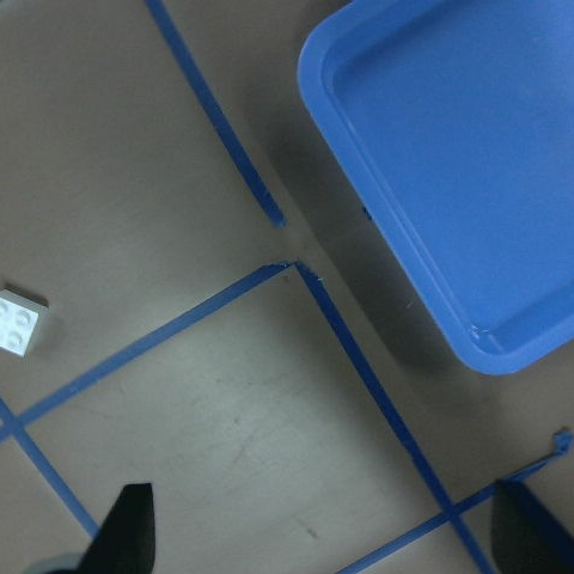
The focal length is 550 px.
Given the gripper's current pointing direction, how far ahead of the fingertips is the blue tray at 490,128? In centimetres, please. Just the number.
21.1
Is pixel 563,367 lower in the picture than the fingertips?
no
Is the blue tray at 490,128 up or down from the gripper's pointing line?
up
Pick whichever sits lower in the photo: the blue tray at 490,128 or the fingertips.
the fingertips
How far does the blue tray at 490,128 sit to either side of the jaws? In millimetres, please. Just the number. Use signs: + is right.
122
